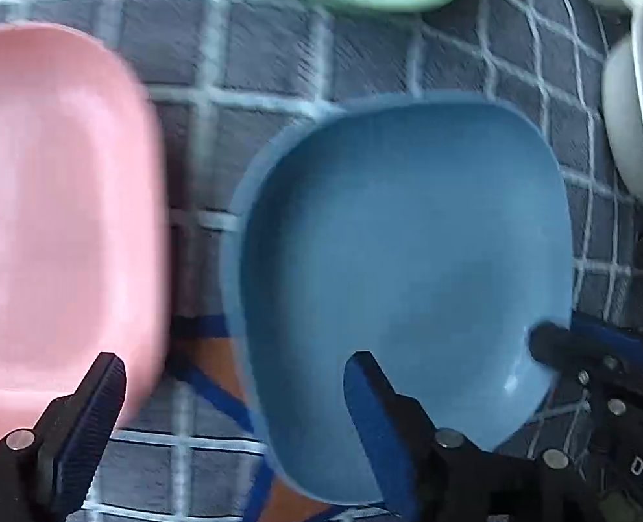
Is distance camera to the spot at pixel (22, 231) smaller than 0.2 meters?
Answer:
Yes.
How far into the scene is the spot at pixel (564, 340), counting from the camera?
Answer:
0.139 meters.
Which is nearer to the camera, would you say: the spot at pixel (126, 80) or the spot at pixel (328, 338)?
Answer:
The spot at pixel (126, 80).
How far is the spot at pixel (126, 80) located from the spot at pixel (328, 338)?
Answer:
0.099 meters.
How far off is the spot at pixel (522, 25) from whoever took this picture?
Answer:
0.137 meters.
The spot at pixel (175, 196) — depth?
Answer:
0.108 meters.
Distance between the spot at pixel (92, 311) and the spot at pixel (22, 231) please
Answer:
0.034 meters.
